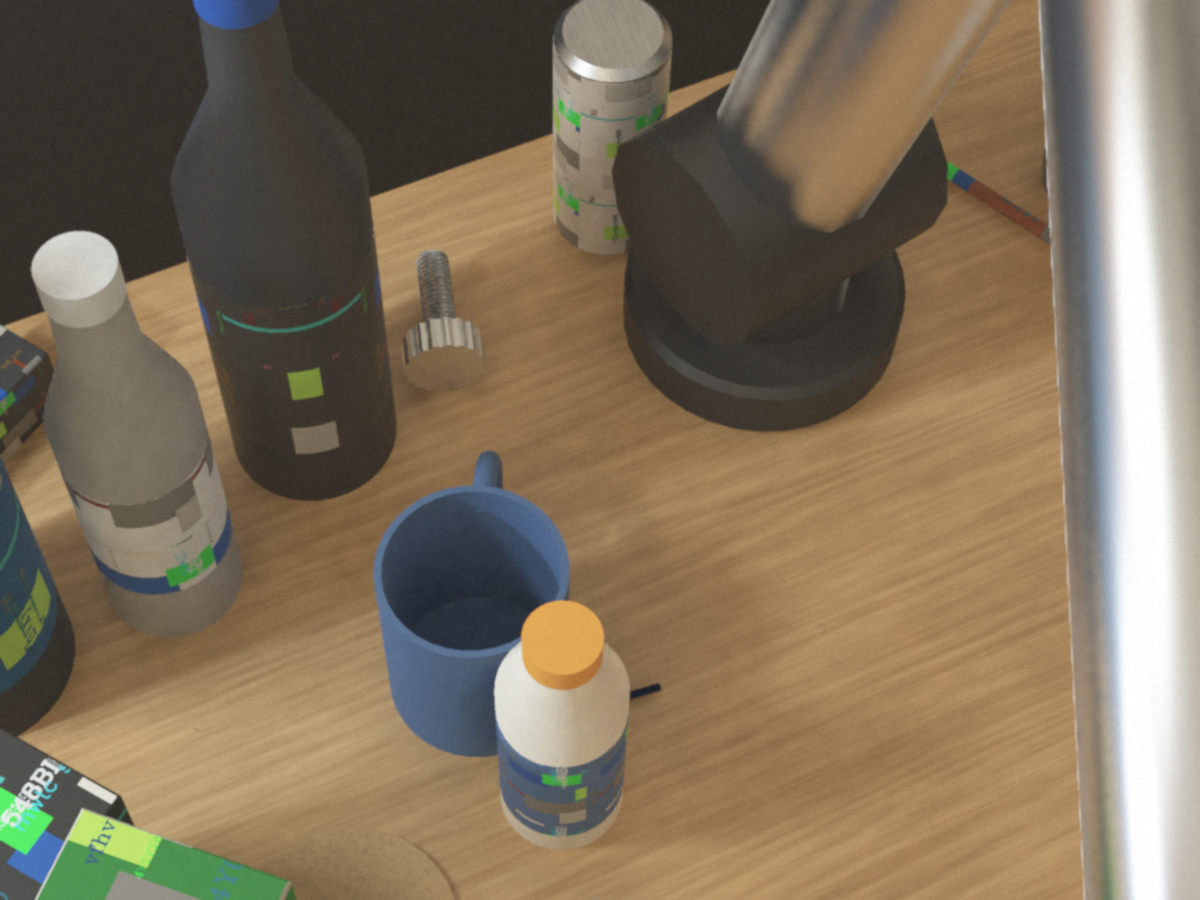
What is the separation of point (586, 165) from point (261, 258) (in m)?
0.219

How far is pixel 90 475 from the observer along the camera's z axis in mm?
804

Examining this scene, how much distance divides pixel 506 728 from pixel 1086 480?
34.1cm

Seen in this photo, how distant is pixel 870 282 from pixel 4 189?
675mm

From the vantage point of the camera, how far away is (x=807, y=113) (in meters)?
0.797

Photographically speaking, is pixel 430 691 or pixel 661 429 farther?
pixel 661 429

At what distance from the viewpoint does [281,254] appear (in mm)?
799

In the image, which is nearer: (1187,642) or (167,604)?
(1187,642)

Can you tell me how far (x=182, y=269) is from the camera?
3.356 ft

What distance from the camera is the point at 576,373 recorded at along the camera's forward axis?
99.5 cm

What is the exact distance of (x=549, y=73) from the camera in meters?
1.553

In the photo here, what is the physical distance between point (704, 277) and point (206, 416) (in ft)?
0.811

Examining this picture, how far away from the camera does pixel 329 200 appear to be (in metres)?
0.798

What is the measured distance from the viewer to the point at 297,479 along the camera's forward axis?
3.082 feet

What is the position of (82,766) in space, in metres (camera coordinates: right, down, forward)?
(-0.219, 0.134, 0.885)

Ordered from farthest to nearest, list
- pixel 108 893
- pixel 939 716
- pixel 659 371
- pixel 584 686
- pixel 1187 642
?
pixel 659 371 → pixel 939 716 → pixel 584 686 → pixel 108 893 → pixel 1187 642

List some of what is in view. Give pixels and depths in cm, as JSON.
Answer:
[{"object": "bottle", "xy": [561, 728], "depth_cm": 77.8}, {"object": "bolt", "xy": [441, 334], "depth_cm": 96.0}]

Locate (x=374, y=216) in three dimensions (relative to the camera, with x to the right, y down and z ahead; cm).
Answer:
(-11.2, -11.6, 104.2)
